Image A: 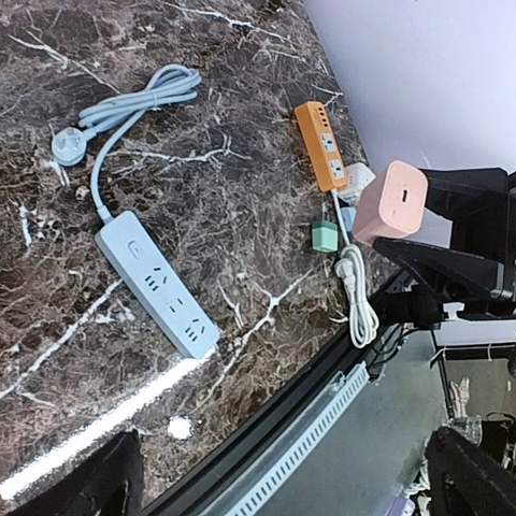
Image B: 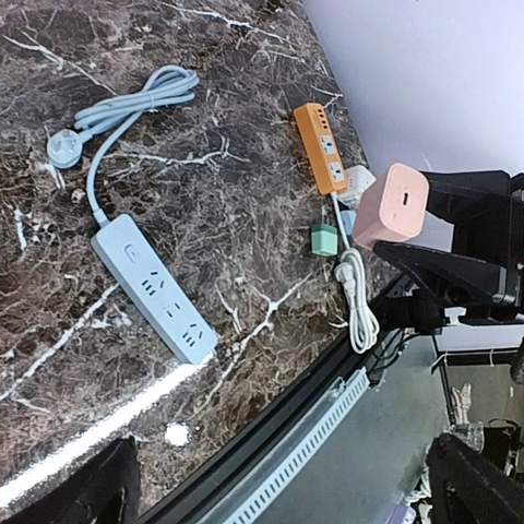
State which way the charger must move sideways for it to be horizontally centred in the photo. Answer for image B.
left

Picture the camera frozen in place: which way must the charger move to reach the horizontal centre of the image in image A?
left

